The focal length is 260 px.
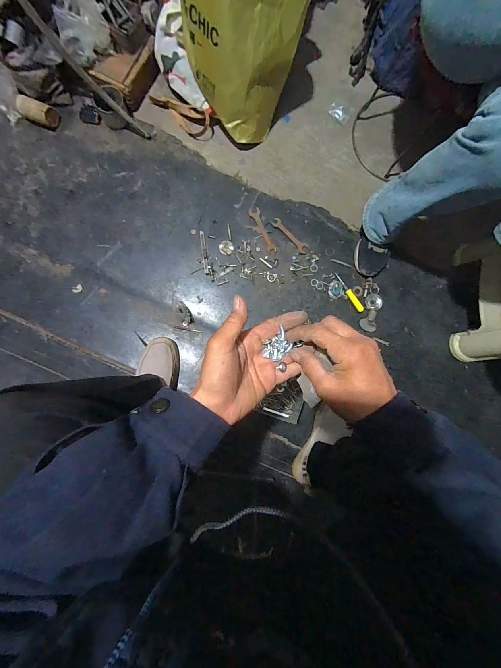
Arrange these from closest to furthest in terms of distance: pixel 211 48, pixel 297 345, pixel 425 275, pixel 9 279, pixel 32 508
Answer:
pixel 32 508 → pixel 297 345 → pixel 211 48 → pixel 9 279 → pixel 425 275

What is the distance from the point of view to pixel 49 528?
7.43 inches

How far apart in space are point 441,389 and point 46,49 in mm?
1298

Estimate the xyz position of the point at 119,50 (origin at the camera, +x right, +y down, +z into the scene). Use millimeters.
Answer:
(-315, -678, 635)

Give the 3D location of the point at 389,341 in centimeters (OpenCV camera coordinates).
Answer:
(39.0, 2.0, 73.7)

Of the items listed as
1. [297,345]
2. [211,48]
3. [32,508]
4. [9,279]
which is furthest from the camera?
[9,279]

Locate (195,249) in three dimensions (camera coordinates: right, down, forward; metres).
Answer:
(-0.143, -0.223, 0.695)

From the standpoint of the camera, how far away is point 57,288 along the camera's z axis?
655mm

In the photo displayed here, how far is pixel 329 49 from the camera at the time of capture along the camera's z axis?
29.64 inches

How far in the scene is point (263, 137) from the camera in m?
0.725

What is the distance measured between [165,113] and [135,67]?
10.3 cm

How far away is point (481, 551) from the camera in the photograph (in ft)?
0.953

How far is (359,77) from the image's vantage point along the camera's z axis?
751 millimetres

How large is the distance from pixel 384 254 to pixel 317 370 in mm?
572

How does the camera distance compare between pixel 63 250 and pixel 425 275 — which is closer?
pixel 63 250

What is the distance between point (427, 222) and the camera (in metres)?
0.682

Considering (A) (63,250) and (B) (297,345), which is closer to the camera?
(B) (297,345)

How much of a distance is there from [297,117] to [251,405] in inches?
32.77

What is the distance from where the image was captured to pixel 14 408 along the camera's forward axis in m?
0.258

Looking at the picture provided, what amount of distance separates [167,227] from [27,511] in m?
0.649

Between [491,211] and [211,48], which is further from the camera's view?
[491,211]

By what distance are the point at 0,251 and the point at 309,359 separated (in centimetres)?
78.7

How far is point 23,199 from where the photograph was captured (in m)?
0.649
